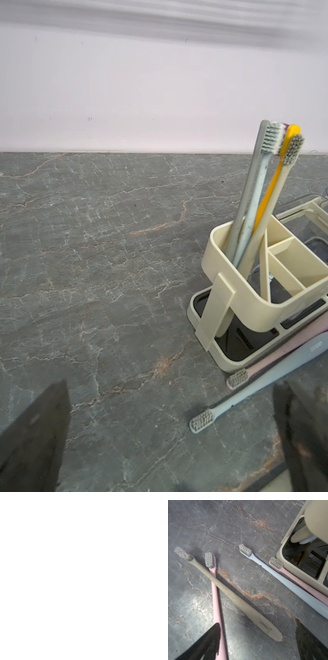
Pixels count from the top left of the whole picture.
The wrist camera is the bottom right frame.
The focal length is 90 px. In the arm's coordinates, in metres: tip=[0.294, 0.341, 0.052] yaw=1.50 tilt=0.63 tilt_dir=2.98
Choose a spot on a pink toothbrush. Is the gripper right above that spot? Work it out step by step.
Pink toothbrush: at (216, 597)
Spot straight below the gripper: (256, 619)
Gap right in the picture ≈ -0.059 m
Gap up in the picture ≈ 0.029 m
Picture right, in the arm's axes = (cos(yaw), sin(yaw)) = (cos(1.50), sin(1.50)) = (0.071, 0.997)
Picture up, in the arm's axes = (-sin(yaw), cos(yaw)) = (-0.997, 0.071)
Move = gap right · picture right + gap up · picture up = -0.059 · (0.071, 0.997) + 0.029 · (-0.997, 0.071) = (-0.033, -0.057) m
Goal = tip + move = (0.294, 0.341) + (-0.033, -0.057) = (0.261, 0.284) m
Distance to move = √((-0.033)² + (-0.057)²) = 0.066 m
Lined up (within 0.02 m)? 0.066 ≥ 0.02, so no
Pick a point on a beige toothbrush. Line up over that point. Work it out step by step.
Beige toothbrush: at (228, 592)
Spot straight below the gripper: (256, 619)
Gap right in the picture ≈ -0.042 m
Gap up in the picture ≈ 0.035 m
Picture right, in the arm's axes = (cos(yaw), sin(yaw)) = (cos(1.50), sin(1.50)) = (0.071, 0.997)
Picture up, in the arm's axes = (-sin(yaw), cos(yaw)) = (-0.997, 0.071)
Move = gap right · picture right + gap up · picture up = -0.042 · (0.071, 0.997) + 0.035 · (-0.997, 0.071) = (-0.038, -0.039) m
Goal = tip + move = (0.294, 0.341) + (-0.038, -0.039) = (0.256, 0.302) m
Distance to move = √((-0.038)² + (-0.039)²) = 0.054 m
Lined up before the move (within 0.02 m)? 0.054 ≥ 0.02, so no
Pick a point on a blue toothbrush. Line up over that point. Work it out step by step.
Blue toothbrush: at (294, 588)
Spot straight below the gripper: (256, 619)
Gap right in the picture ≈ 0.058 m
Gap up in the picture ≈ 0.041 m
Picture right, in the arm's axes = (cos(yaw), sin(yaw)) = (cos(1.50), sin(1.50)) = (0.071, 0.997)
Picture up, in the arm's axes = (-sin(yaw), cos(yaw)) = (-0.997, 0.071)
Move = gap right · picture right + gap up · picture up = 0.058 · (0.071, 0.997) + 0.041 · (-0.997, 0.071) = (-0.037, 0.061) m
Goal = tip + move = (0.294, 0.341) + (-0.037, 0.061) = (0.257, 0.402) m
Distance to move = √((-0.037)² + 0.061²) = 0.071 m
Lined up before the move (within 0.02 m)? 0.071 ≥ 0.02, so no
